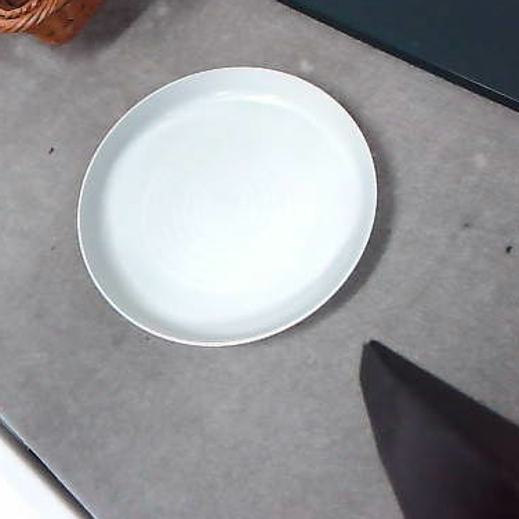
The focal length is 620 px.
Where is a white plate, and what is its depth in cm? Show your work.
Position in the image: (227, 200)
Edges: (121, 312), (333, 100)
Size in the image = sqrt((333 - 121)^2 + (312 - 100)^2) = 300 px
Actual size: about 18.4 cm
Depth = focal length * actual size / size in the image = 620 * 18.4 / 300 = 38.0 cm
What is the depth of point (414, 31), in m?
0.400
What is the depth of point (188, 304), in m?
0.374
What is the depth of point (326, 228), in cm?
36.7
